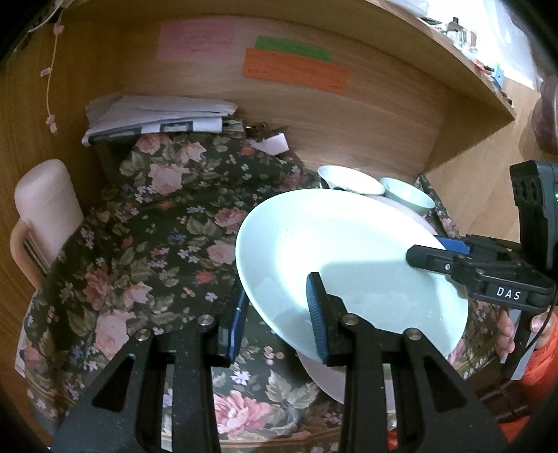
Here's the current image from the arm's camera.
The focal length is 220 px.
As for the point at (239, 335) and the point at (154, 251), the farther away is the point at (154, 251).
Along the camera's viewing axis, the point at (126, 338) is 5.6 in out.
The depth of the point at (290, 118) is 15.2 in.
